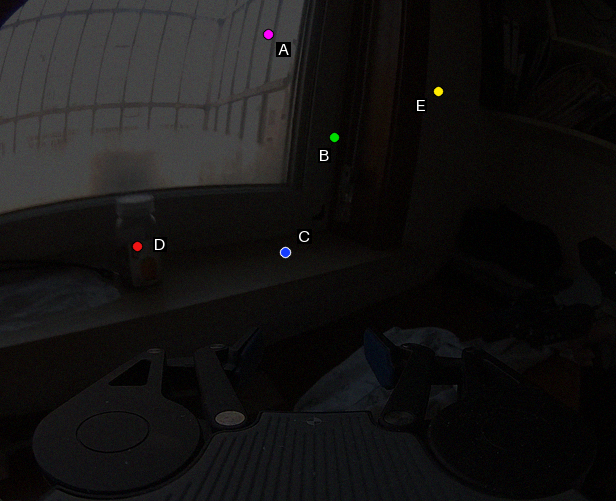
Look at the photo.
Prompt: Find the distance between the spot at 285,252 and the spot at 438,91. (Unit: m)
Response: 0.427

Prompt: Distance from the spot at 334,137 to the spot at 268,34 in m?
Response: 0.211

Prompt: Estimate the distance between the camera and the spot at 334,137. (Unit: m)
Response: 0.454

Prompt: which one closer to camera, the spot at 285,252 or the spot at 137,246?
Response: spot at 137,246

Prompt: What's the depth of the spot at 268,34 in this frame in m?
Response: 0.339

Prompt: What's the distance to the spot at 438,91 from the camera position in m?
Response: 0.452

